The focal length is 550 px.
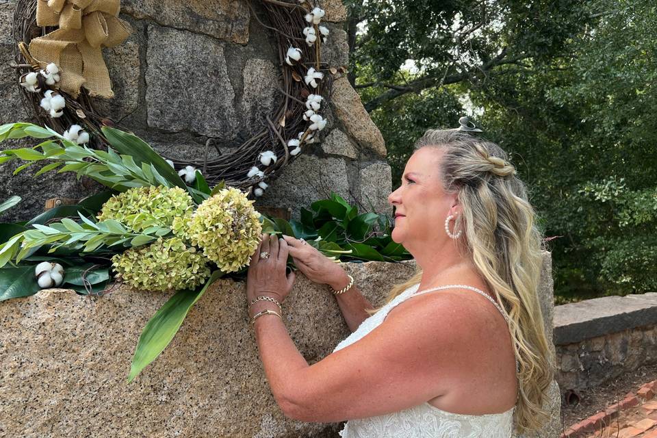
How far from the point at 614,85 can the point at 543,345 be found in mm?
4677

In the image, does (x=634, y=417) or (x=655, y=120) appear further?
(x=655, y=120)

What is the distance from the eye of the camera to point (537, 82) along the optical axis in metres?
7.07

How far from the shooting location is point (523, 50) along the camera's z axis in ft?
19.6

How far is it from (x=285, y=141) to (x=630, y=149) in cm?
629

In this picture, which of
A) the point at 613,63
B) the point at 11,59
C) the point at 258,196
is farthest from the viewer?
the point at 613,63

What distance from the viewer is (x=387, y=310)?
169cm

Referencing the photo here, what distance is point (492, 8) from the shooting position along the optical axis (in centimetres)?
628

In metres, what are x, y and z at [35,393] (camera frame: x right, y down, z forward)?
(-0.65, 0.39, 1.23)

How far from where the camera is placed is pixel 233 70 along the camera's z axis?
87.7 inches

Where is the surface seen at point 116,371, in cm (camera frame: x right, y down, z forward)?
(-51, 37, 133)

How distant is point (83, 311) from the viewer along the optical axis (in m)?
1.28

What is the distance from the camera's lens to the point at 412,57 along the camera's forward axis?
246 inches

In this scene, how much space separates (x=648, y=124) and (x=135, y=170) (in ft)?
19.2

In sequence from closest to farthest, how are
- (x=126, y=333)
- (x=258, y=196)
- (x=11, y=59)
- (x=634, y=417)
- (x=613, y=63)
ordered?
1. (x=126, y=333)
2. (x=11, y=59)
3. (x=258, y=196)
4. (x=634, y=417)
5. (x=613, y=63)

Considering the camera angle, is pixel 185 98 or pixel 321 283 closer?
pixel 321 283

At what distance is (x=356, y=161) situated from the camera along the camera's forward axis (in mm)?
2652

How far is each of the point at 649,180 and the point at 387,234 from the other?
6.03m

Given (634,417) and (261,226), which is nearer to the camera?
(261,226)

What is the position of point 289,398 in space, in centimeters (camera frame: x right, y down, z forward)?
(-10, 46, 140)

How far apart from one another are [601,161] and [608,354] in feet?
11.6

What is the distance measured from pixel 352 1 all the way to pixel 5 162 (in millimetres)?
4923

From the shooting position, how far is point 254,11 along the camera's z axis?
87.2 inches
